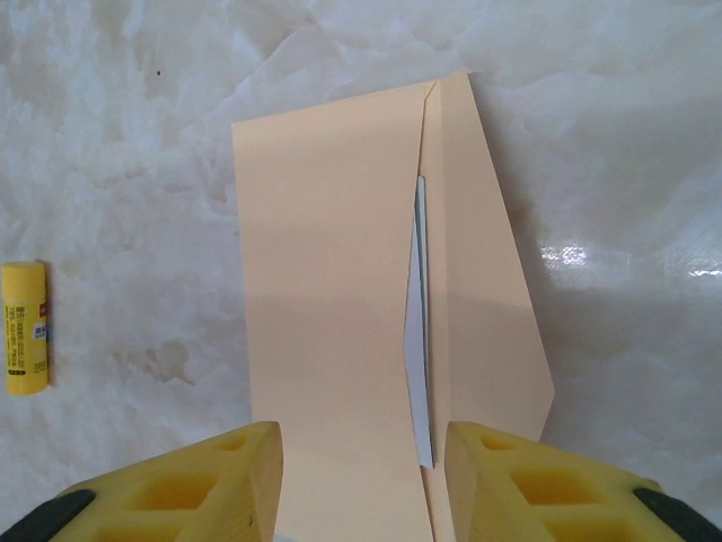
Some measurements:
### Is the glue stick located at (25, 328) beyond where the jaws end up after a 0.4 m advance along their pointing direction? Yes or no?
No

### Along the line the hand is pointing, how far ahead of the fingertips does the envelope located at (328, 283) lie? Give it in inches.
4.7 in along the approach axis.

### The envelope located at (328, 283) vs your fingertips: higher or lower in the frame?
In the frame, the envelope located at (328, 283) appears higher than the fingertips.

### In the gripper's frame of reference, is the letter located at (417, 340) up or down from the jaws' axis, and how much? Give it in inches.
The gripper's vertical error to the letter located at (417, 340), expressed in its own frame, is 1.4 in down.

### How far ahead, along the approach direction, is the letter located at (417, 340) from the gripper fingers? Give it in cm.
It's 9.0 cm.

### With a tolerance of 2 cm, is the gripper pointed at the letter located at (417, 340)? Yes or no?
No

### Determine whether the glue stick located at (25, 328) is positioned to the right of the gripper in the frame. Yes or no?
No

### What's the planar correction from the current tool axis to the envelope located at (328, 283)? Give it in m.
The sideways and vertical offset from the gripper's axis to the envelope located at (328, 283) is 0.015 m to the left and 0.022 m down.

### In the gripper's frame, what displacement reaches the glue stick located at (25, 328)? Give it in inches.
Shift 9.5 in to the left, 3.9 in down and 7.9 in forward.

